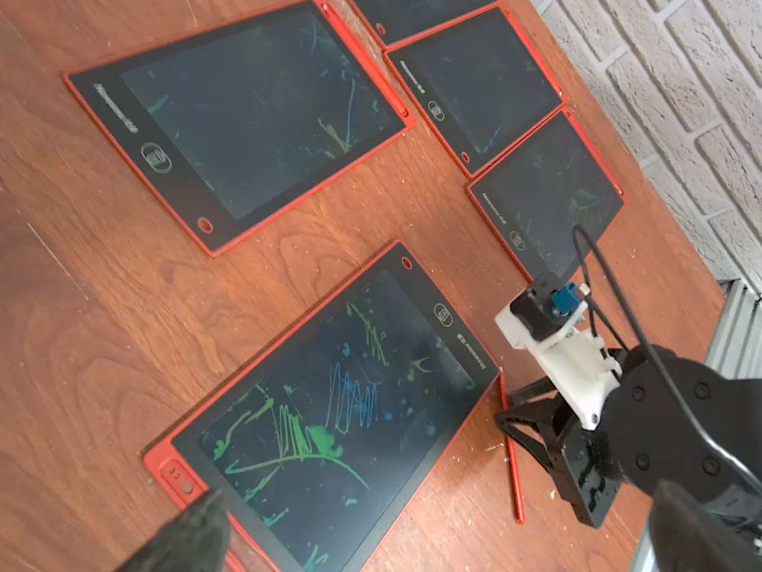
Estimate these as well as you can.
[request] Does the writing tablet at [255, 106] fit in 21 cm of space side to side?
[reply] yes
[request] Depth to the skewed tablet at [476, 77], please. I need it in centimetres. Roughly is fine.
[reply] 47 cm
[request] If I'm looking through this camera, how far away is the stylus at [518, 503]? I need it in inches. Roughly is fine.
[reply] 14 in
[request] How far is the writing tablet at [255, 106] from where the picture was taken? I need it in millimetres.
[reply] 336 mm
